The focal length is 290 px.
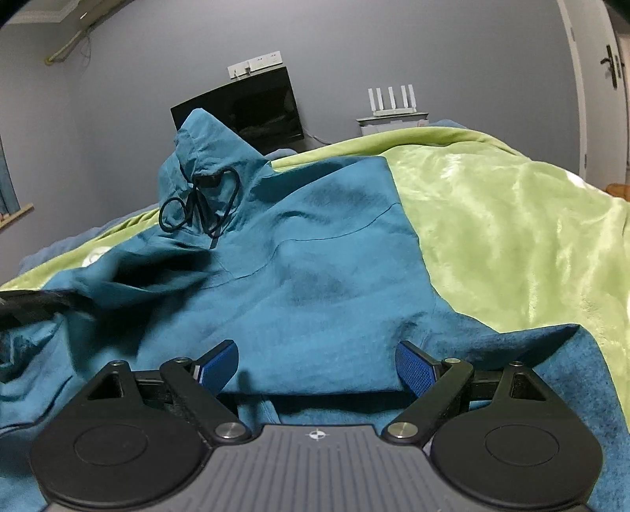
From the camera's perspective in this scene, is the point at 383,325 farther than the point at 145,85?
No

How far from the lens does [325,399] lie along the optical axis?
17.8 centimetres

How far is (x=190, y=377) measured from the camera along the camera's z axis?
81 mm

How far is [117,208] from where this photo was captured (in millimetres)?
1952

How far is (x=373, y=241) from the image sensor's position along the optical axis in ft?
0.957

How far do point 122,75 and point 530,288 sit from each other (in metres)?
2.528

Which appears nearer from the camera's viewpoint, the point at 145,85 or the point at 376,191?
the point at 376,191

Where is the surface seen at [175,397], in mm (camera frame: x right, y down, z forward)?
(-42, 35, 72)

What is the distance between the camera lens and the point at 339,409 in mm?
171

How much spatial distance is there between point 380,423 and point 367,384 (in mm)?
26

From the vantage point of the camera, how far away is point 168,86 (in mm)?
1500

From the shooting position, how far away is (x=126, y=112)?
1.566 metres

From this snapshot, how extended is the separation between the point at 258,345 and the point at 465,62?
2023mm

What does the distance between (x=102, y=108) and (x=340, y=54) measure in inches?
71.51

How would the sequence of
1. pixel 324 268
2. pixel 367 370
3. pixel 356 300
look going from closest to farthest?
1. pixel 367 370
2. pixel 356 300
3. pixel 324 268

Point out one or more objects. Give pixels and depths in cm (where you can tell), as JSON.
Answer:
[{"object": "black drawstring", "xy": [229, 201], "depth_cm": 46.1}, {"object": "black screen", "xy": [252, 106], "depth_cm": 149.1}, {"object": "white router", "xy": [392, 101], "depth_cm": 151.6}, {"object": "green blanket", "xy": [512, 236], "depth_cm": 24.3}, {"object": "white door", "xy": [603, 79]}]

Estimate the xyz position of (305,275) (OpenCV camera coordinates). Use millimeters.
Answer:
(-14, 0, 275)

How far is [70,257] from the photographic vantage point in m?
0.527
